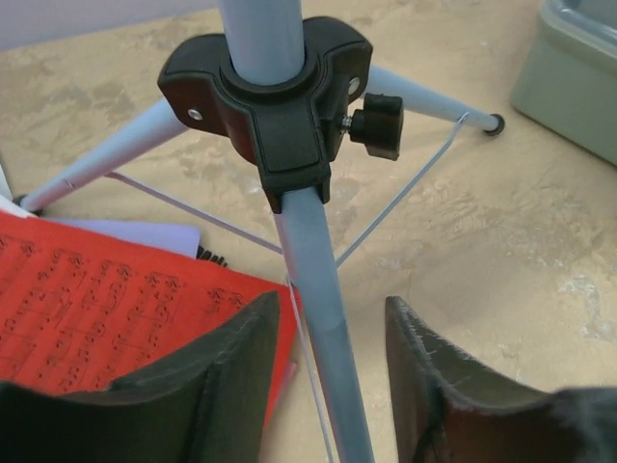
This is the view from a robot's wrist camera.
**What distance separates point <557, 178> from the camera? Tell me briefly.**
Point <557, 178> appears at a camera distance of 14.3 in.

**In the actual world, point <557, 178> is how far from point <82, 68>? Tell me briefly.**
A string stretched from point <557, 178> to point <82, 68> would measure 18.7 in.

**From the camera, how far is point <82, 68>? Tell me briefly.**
The camera sees point <82, 68> at a depth of 17.3 in.

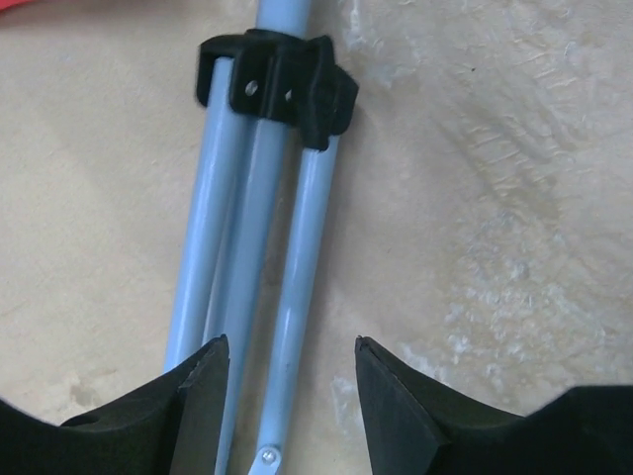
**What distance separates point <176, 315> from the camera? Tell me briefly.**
Point <176, 315> appears at a camera distance of 6.2 in.

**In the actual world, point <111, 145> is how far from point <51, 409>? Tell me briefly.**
A string stretched from point <111, 145> to point <51, 409> would measure 6.8 in.

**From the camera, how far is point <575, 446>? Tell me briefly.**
The camera sees point <575, 446> at a depth of 1.5 in.

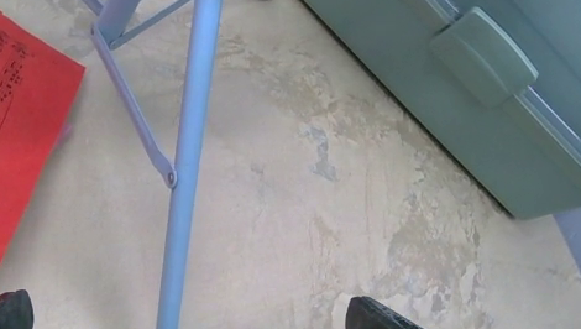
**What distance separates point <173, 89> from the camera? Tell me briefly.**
Point <173, 89> appears at a camera distance of 17.8 in.

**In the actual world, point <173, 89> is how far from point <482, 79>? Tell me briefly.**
A string stretched from point <173, 89> to point <482, 79> would measure 11.6 in.

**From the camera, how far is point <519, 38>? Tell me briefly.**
The camera sees point <519, 38> at a depth of 21.3 in.

